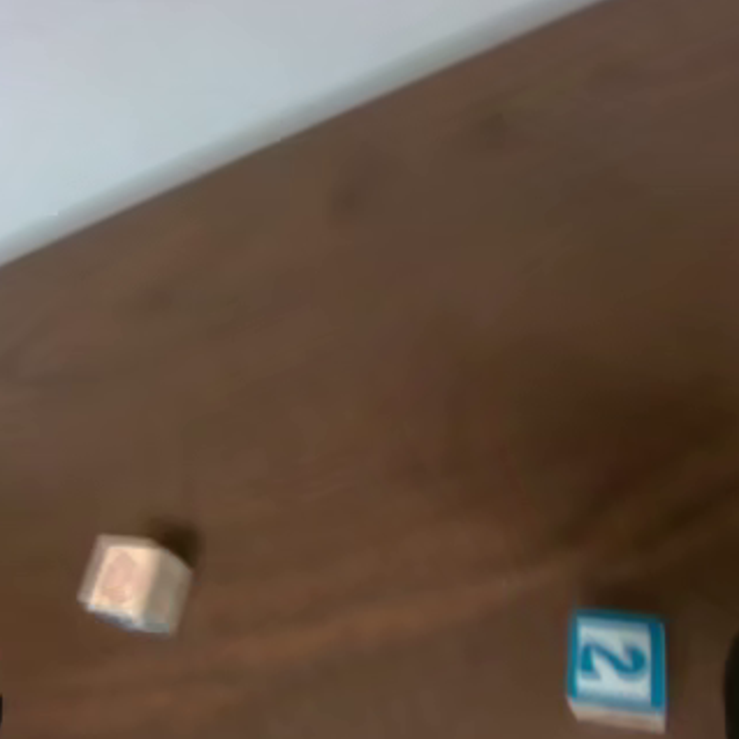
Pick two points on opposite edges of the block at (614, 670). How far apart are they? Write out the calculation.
Actual size ≈ 2.9 cm
Edges: (568, 670), (663, 670)
Size in the image = 663 - 568 = 95 px
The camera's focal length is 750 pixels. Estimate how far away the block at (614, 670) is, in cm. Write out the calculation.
Depth = focal length × actual size / size in the image = 750 × 2.9 / 95 = 22.9 cm
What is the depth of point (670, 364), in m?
0.311
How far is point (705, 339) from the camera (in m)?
0.312
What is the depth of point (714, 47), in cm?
38.6
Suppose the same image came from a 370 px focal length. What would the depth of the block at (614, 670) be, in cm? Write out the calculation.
Depth = focal length × actual size / size in the image = 370 × 2.9 / 95 = 11.3 cm
